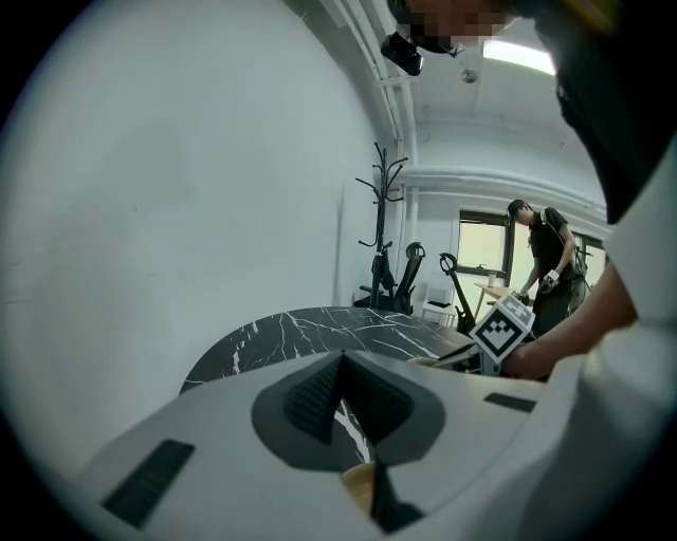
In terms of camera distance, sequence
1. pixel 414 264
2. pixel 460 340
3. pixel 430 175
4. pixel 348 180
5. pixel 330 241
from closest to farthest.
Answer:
1. pixel 460 340
2. pixel 330 241
3. pixel 348 180
4. pixel 414 264
5. pixel 430 175

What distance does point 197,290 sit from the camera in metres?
0.428

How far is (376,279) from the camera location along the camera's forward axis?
1.073m

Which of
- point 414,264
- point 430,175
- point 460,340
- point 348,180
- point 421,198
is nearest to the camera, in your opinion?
point 460,340

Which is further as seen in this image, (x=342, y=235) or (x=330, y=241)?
(x=342, y=235)

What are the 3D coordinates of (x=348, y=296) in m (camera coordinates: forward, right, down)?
(1.533, 0.105, 0.263)

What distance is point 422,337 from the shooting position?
0.475m

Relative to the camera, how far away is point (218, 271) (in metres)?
0.492

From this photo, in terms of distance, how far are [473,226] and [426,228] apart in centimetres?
79.8

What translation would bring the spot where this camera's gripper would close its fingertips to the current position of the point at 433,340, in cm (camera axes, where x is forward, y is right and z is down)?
(34.1, 30.4, 18.1)

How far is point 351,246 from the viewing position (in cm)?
145.0

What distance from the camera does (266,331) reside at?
45.1 centimetres

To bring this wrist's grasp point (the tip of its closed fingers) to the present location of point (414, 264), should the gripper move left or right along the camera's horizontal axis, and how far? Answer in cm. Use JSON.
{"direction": "right", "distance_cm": 71.3}

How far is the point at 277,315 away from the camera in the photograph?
579mm

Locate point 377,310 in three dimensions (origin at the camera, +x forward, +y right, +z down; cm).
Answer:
(72.2, 18.4, 19.1)

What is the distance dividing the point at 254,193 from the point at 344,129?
1099mm

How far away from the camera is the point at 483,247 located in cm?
190.3

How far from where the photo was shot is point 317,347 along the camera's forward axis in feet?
1.316

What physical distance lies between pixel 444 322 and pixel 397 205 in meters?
1.837

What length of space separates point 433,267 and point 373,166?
5.235 feet

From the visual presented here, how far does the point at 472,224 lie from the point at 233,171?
283.6 cm

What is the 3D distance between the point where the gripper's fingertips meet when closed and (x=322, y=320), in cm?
48.4

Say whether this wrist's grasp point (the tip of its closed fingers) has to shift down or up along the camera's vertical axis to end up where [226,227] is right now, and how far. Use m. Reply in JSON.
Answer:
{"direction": "up", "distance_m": 0.206}

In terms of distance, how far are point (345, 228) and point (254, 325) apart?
3.430 feet

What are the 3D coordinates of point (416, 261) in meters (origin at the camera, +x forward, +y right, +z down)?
(1.433, 0.751, -0.076)

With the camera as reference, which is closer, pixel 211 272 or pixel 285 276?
pixel 211 272
